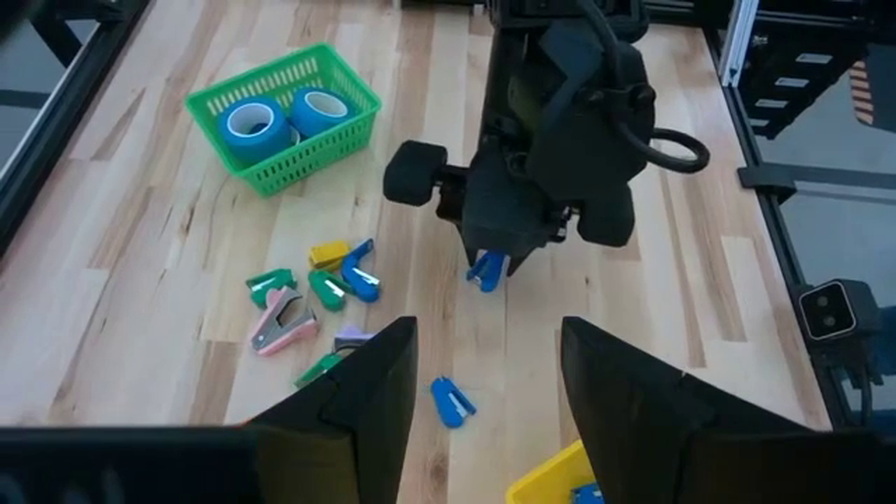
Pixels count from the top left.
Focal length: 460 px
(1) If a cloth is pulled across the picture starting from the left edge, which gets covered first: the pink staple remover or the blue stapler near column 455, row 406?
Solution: the pink staple remover
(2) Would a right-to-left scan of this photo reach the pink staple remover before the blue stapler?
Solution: no
